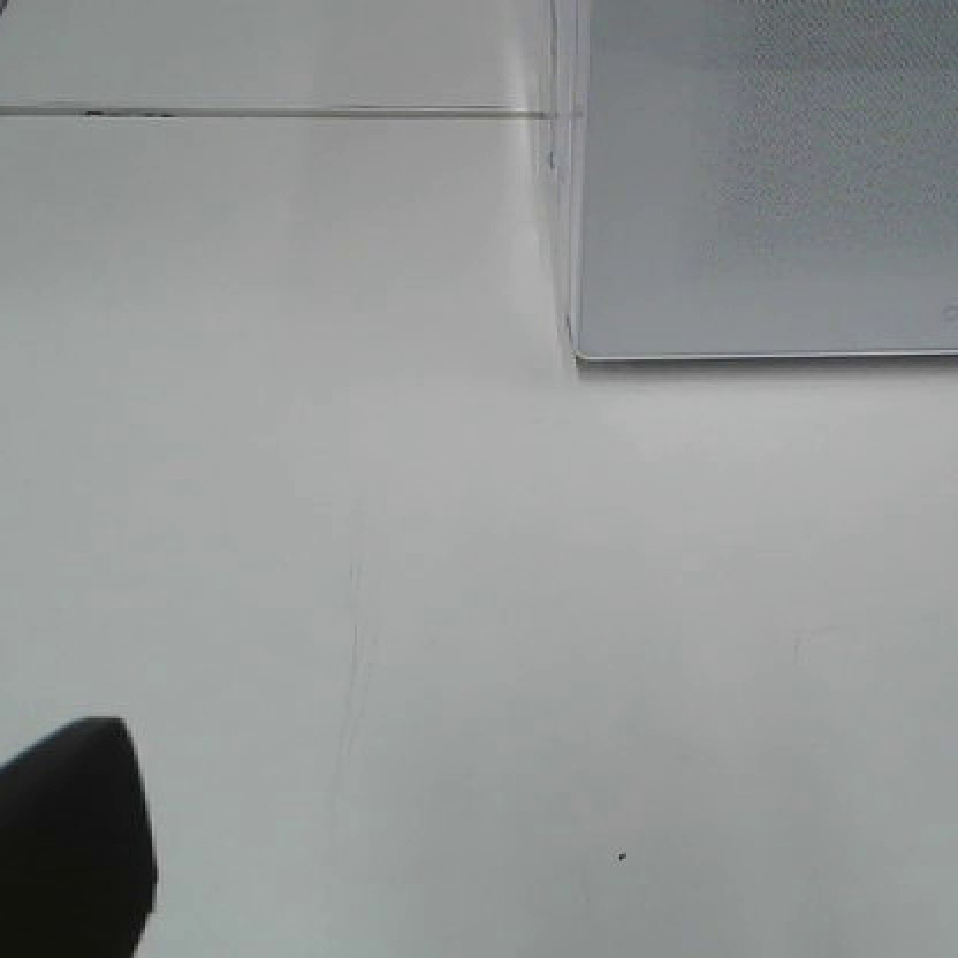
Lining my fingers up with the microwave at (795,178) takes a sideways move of 0.08 m to the right.
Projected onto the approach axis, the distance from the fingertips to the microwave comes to 0.38 m.
